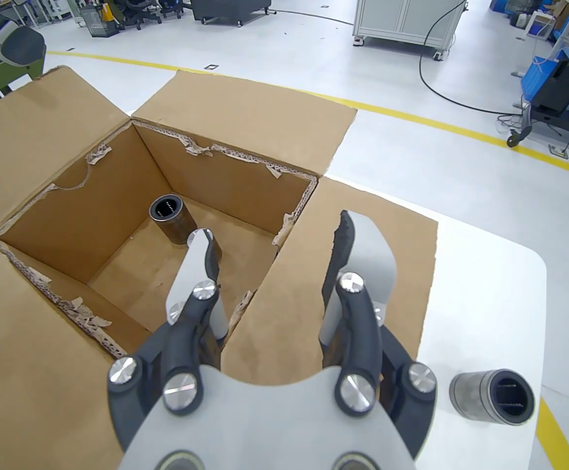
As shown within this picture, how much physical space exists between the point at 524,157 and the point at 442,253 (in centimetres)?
166.5

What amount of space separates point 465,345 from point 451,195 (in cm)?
117.3

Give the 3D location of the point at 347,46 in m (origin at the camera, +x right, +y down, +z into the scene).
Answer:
(0.664, -2.003, 2.364)

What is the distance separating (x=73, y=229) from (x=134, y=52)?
3579 mm

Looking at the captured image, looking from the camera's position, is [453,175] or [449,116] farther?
[449,116]

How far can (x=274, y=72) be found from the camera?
214.7 centimetres

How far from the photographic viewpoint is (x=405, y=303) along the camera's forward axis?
173 millimetres

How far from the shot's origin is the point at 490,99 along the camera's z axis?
170.8cm

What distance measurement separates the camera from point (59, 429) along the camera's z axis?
138 millimetres

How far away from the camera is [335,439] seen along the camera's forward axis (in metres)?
0.051

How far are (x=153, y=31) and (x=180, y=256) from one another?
4376mm

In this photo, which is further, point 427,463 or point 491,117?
point 491,117

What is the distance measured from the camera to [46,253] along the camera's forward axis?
286 mm

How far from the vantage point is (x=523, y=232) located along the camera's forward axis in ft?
3.498

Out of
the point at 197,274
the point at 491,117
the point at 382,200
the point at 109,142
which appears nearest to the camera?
the point at 197,274

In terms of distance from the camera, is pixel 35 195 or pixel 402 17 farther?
pixel 402 17

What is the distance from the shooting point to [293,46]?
2463 millimetres

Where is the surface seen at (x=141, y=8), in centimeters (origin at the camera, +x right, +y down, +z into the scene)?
(-212.9, -337.0, 308.8)

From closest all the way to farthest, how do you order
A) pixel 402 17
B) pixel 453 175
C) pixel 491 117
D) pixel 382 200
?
pixel 382 200
pixel 453 175
pixel 491 117
pixel 402 17

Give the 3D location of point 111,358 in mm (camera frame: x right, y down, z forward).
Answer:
(-127, 91, 163)

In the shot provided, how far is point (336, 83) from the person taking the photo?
1.937 meters

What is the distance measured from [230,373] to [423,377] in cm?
12.8

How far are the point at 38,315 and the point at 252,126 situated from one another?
0.285 metres
